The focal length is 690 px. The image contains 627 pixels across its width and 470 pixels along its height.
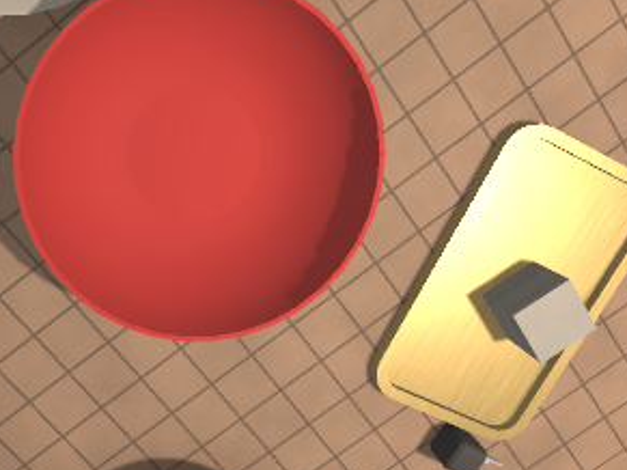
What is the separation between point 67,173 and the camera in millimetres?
375

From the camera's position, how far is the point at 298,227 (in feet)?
1.370

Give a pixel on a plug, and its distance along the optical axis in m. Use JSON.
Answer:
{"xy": [460, 451], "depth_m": 0.474}

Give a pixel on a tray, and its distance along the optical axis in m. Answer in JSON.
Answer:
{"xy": [492, 240], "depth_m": 0.471}

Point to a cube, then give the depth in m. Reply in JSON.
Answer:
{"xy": [539, 311], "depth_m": 0.446}

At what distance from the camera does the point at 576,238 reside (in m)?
0.485

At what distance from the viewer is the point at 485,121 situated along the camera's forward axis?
453 millimetres

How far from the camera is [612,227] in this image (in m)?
0.490

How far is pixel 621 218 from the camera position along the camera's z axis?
0.490 metres

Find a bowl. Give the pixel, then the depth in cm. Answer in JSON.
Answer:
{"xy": [199, 154], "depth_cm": 40.9}

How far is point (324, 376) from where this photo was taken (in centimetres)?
47.0
